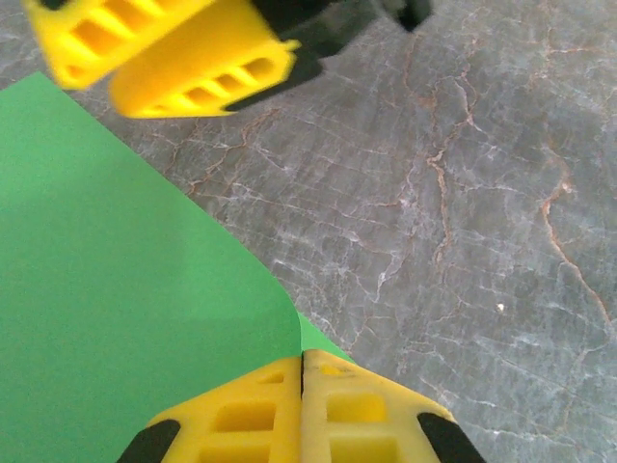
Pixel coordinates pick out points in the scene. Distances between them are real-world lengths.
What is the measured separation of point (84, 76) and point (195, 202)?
0.226 ft

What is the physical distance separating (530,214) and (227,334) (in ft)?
0.549

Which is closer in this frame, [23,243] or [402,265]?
[23,243]

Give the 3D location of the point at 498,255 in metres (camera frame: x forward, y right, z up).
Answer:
(0.182, 0.094, -0.011)

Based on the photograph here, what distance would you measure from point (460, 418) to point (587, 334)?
0.262 ft

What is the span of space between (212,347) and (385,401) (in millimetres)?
80

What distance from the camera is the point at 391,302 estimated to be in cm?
15.9

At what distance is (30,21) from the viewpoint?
193 millimetres

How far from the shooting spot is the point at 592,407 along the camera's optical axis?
0.155m

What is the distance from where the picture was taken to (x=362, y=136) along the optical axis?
20.2cm

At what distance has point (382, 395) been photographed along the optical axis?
70 mm

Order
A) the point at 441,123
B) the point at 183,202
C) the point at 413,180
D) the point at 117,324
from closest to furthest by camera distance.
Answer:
1. the point at 117,324
2. the point at 183,202
3. the point at 413,180
4. the point at 441,123

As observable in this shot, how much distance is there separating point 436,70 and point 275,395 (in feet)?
0.780

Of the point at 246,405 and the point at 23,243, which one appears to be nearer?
the point at 246,405

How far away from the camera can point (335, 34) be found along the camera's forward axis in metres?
0.106

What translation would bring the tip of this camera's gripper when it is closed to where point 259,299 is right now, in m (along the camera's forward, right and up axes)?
(0.049, -0.018, 0.010)

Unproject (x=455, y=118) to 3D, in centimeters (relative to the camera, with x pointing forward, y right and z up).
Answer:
(22.5, 9.0, 6.8)

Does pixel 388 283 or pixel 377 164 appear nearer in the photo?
pixel 388 283

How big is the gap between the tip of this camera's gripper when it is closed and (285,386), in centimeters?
2.1

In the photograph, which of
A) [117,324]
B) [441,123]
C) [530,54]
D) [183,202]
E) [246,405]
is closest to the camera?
[246,405]

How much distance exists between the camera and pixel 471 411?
14.4cm

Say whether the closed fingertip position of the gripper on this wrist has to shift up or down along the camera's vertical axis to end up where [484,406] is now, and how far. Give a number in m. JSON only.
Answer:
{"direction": "down", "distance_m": 0.033}

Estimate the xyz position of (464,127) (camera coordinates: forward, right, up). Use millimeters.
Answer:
(222, 94, 62)

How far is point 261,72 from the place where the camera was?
4.68 inches

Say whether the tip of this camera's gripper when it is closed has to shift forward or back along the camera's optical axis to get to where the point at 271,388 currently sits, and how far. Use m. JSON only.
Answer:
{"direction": "back", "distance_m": 0.021}

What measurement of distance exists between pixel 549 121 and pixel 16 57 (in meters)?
0.303

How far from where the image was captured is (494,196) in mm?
201
